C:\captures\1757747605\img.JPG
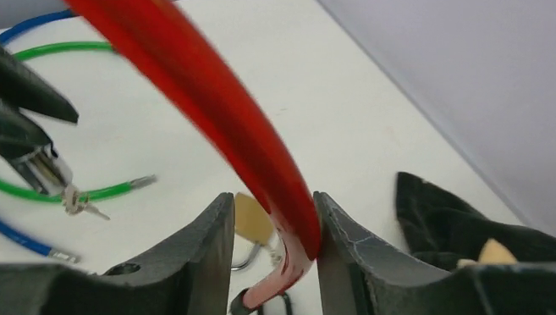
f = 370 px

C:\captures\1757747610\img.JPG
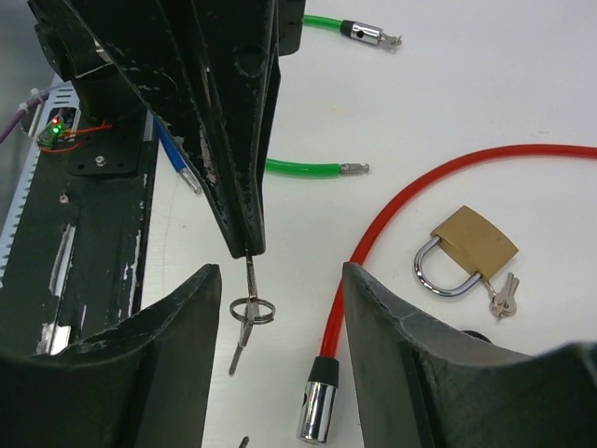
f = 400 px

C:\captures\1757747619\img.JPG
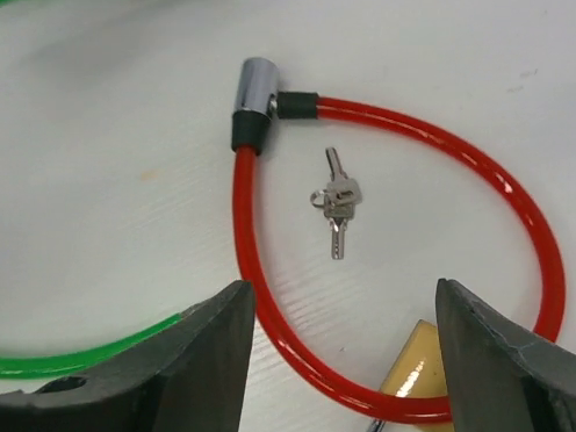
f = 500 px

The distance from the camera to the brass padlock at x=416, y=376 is 0.252 m.
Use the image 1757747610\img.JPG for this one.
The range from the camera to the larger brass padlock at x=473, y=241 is 0.387 m.
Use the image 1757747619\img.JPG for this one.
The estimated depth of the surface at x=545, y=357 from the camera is 0.082 m.
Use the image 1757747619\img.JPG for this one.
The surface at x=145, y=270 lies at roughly 0.312 m from the camera.
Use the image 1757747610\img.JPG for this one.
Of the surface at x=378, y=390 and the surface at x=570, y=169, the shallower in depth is the surface at x=378, y=390.
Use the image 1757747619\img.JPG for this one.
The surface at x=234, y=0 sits 0.373 m from the camera.
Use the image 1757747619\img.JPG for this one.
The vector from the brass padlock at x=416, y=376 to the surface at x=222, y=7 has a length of 0.285 m.
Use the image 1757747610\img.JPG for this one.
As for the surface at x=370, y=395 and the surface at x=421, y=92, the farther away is the surface at x=421, y=92.
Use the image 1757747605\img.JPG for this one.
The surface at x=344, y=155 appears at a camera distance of 0.585 m.
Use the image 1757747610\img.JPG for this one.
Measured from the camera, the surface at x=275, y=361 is 0.327 m away.
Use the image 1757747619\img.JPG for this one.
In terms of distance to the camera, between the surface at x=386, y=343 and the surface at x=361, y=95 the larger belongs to the surface at x=361, y=95.
